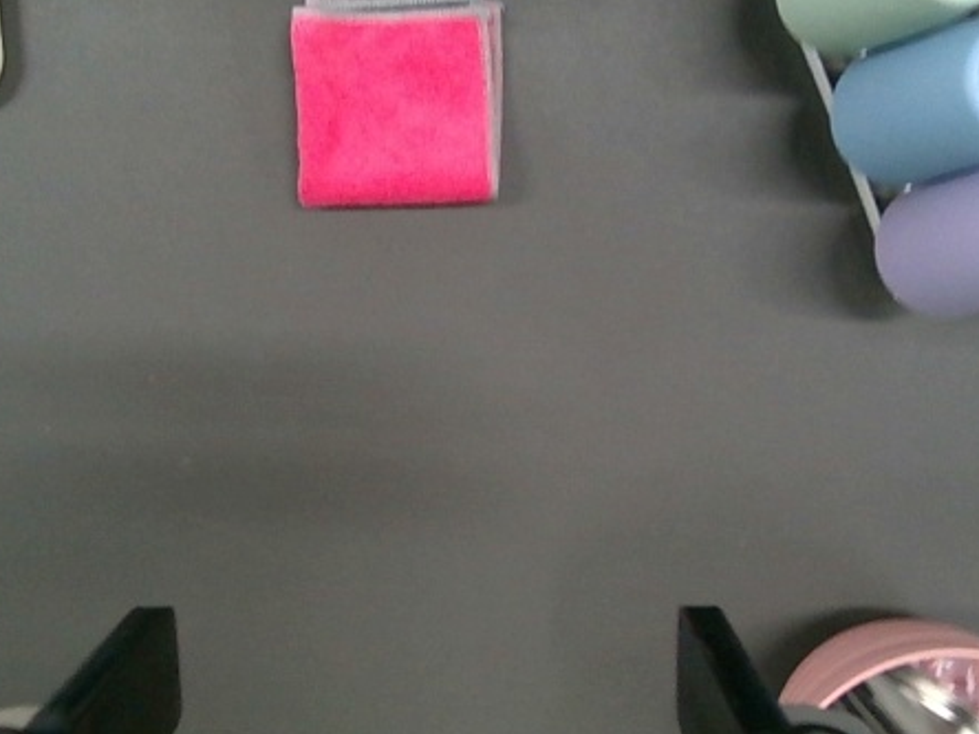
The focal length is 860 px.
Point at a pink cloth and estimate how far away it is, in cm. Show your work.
Position in the image: (395, 73)
Endpoints: (296, 101), (499, 101)
Apparent size = 499 - 296 = 203 px
Actual size ~ 11.9 cm
Depth = focal length * actual size / apparent size = 860 * 11.9 / 203 = 50.4 cm
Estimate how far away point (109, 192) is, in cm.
53.2
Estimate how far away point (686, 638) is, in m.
0.140
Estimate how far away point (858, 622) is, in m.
0.585
